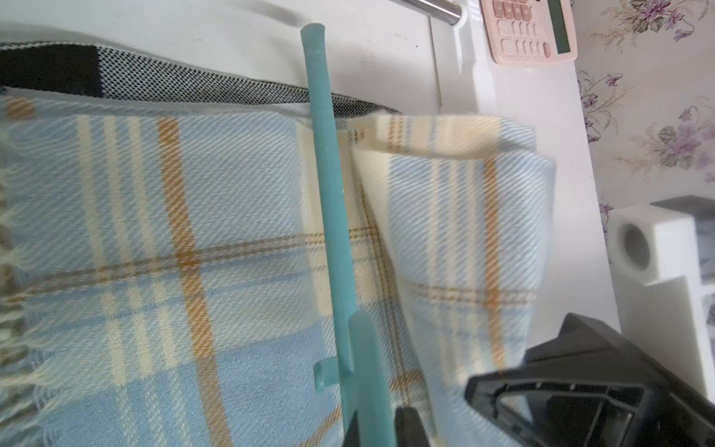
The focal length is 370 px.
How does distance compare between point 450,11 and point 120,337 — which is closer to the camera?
point 120,337

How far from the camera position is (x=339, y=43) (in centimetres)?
29.6

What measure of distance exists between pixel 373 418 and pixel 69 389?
148mm

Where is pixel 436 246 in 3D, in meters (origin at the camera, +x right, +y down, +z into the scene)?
(0.048, 0.012, 0.219)

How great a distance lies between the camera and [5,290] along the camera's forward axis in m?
0.154

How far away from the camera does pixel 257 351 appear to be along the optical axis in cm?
20.5

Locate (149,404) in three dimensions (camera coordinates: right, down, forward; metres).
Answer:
(-0.091, 0.075, 0.177)

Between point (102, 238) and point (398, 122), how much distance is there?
0.163 meters

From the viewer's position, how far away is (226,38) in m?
0.244

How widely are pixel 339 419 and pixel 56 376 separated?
0.465 ft

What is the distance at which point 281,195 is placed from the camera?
21.9 centimetres

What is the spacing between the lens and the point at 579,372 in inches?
6.82

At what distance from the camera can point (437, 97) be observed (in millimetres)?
358

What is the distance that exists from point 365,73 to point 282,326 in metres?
0.200

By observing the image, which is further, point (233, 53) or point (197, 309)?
point (233, 53)

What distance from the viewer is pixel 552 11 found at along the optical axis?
0.466 m

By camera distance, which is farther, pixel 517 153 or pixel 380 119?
pixel 380 119

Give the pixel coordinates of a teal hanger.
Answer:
[329,183]
